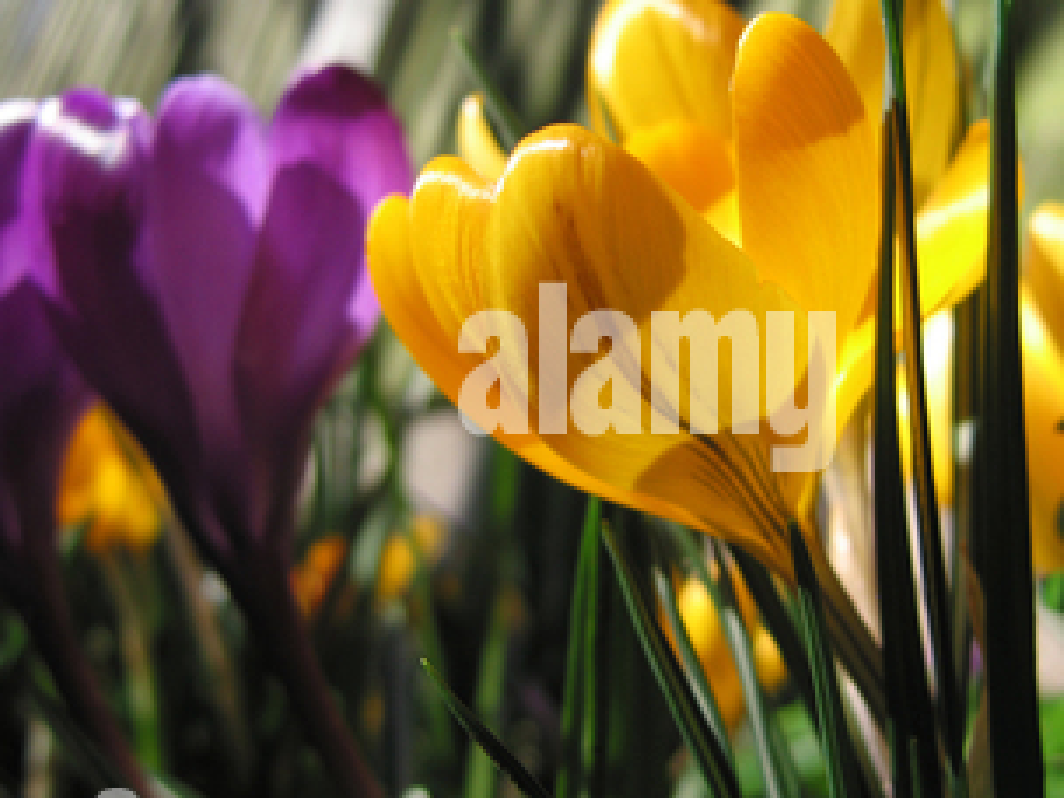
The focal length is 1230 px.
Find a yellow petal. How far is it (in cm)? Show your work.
Pixel: (642, 292)
Edge pixels: (533, 138), (778, 561)
Span in the image = sqrt((778 - 533)^2 + (561 - 138)^2) = 489 px
Actual span: about 3.5 cm
Distance from the camera = focal length * actual span / span in the image = 1230 * 3.5 / 489 = 8.8 cm
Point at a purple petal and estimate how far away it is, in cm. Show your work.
Pixel: (113, 278)
Edge pixels: (68, 96), (197, 523)
Span in the image = sqrt((197 - 68)^2 + (523 - 96)^2) = 446 px
Actual span: about 4.1 cm
Distance from the camera = focal length * actual span / span in the image = 1230 * 4.1 / 446 = 11.3 cm
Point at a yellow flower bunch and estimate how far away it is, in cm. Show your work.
Pixel: (687, 239)
Edge pixels: (477, 421), (946, 29)
Span in the image = sqrt((946 - 477)^2 + (421 - 29)^2) = 611 px
Actual span: about 4.6 cm
Distance from the camera = focal length * actual span / span in the image = 1230 * 4.6 / 611 = 9.3 cm
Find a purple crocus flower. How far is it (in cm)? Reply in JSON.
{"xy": [229, 320], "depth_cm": 11.9}
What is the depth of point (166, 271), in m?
0.115
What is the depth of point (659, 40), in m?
0.119
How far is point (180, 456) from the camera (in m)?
0.119
